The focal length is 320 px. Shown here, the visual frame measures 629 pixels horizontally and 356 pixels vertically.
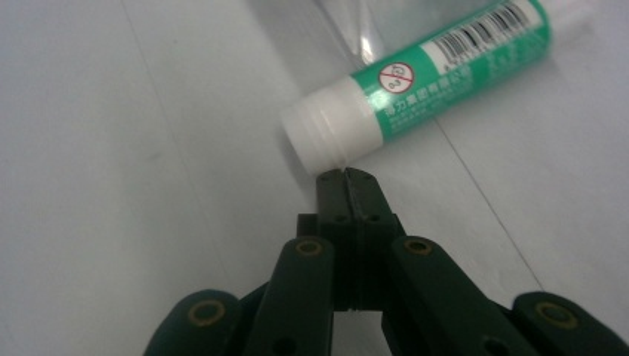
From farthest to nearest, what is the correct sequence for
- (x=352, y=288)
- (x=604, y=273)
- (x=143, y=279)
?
(x=143, y=279), (x=604, y=273), (x=352, y=288)

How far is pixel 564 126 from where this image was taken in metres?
0.108

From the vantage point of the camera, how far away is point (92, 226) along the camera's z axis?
12.8 centimetres

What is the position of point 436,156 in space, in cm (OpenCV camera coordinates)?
(4.3, -0.7, 11.2)

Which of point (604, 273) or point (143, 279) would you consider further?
point (143, 279)

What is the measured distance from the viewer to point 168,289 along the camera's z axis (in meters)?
0.118

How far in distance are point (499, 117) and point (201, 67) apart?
0.382 feet

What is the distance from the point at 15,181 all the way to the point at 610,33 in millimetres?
238

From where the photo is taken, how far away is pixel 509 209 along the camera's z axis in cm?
10.6

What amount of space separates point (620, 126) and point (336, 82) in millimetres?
95

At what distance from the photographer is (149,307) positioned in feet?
0.387

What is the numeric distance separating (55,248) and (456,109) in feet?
0.537

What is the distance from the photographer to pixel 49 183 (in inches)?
5.29

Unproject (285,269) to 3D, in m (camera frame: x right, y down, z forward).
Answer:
(-0.005, 0.018, 0.062)

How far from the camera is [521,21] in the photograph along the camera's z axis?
0.104 metres

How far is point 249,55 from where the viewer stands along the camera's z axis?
0.131 meters

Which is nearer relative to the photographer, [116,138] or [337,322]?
[337,322]

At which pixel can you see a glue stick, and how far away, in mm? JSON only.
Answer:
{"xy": [423, 89], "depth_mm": 105}
